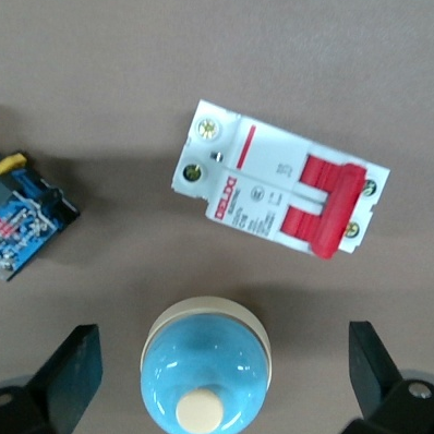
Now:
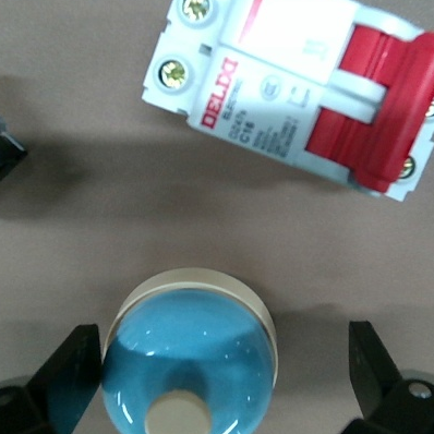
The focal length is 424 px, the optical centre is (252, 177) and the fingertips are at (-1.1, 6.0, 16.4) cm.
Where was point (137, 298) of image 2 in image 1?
[165, 321]
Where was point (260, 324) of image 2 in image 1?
[257, 338]
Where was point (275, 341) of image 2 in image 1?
[269, 348]
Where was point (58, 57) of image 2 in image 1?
[104, 144]
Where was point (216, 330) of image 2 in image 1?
[224, 344]
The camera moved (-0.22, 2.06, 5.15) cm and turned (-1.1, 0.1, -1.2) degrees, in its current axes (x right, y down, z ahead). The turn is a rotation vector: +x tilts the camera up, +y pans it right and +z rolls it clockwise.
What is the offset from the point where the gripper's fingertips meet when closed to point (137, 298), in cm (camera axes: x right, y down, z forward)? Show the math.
In image 1: (165, 321)
Lens distortion: small
Without the rotation = (165, 321) rotated by (1.1, -0.1, 1.2) degrees = (162, 310)
Parallax in x = 162 - 137 = 25 px
Pixels from centre = 162 - 252 = -90 px
Depth = (focal length * move right - pixels from centre * move ahead) / parallax = (424 * (-0.22) - (-90) * 5.15) / 25 = (-93.28 - (-463.5)) / 25 = 370.22 / 25 = 14.8 cm
Right of the camera = (x - centre x) * depth / focal length = (137 - 252) * 14.8 / 424 = -4.0 cm
Down from the camera = (y - centre y) * depth / focal length = (298 - 177) * 14.8 / 424 = 4.2 cm
From the fingertips = (right, down, depth) - fingertips = (-4.0, 4.2, 14.8) - (-1.1, 6.0, 16.4) = (-2.9, -1.8, -1.6) cm
Between the fingers? no
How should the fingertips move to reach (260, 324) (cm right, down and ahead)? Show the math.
In image 1: (257, 338)
Lens distortion: small
Without the rotation = (257, 338) rotated by (1.1, -0.1, 1.2) degrees = (253, 329)
Parallax in x = 253 - 260 = -7 px, too small to triangulate
Depth by eye ~ 14.6 cm
Right of the camera = (x - centre x) * depth / focal length = (260 - 252) * 14.6 / 424 = 0.3 cm
Down from the camera = (y - centre y) * depth / focal length = (324 - 177) * 14.6 / 424 = 5.1 cm
From the fingertips = (right, down, depth) - fingertips = (0.3, 5.1, 14.6) - (-1.1, 6.0, 16.4) = (1.4, -0.9, -1.8) cm
Between the fingers? maybe
